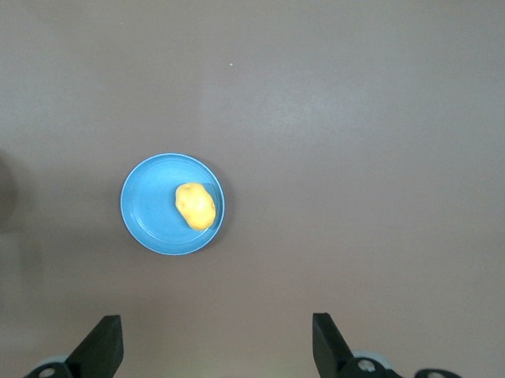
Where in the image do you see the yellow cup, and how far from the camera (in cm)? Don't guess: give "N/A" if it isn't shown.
N/A
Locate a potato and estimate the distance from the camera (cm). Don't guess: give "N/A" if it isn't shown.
[196, 205], 59.0 cm
